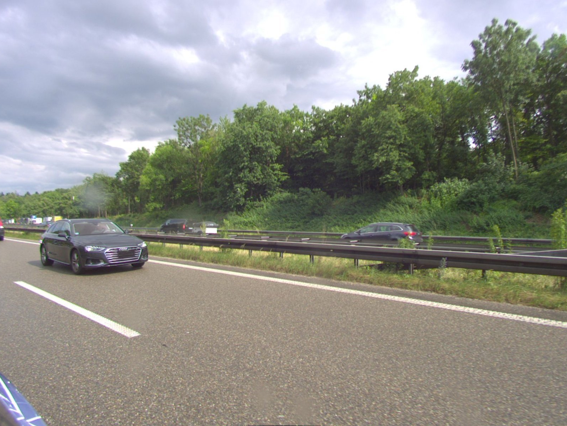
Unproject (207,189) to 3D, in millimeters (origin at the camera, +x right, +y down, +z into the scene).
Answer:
(-13083, -4024, 61030)

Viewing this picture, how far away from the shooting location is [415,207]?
35112mm

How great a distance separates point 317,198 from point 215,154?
71.1ft

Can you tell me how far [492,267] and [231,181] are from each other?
155ft

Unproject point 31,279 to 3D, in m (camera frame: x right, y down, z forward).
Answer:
(-6.21, 1.59, 8.74)

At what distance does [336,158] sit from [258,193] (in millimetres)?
13527

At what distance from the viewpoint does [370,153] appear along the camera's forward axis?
1411 inches

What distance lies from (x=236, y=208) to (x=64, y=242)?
1733 inches

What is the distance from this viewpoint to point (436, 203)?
3227cm

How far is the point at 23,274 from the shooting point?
9.61 metres

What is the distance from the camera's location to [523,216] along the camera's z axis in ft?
89.9

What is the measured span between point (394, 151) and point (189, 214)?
37488mm

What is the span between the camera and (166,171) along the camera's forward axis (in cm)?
6333

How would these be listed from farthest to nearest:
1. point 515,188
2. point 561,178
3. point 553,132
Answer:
point 553,132
point 515,188
point 561,178

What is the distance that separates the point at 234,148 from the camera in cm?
5061

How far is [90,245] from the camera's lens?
33.2ft

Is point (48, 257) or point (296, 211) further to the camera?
point (296, 211)

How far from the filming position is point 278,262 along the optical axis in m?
9.60

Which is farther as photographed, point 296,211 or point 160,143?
point 160,143

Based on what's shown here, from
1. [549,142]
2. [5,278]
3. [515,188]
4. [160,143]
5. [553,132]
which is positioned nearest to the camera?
[5,278]

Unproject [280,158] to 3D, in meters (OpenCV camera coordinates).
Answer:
(-0.47, -8.76, 58.58)

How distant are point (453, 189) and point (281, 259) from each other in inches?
1116

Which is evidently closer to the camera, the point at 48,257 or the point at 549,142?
the point at 48,257
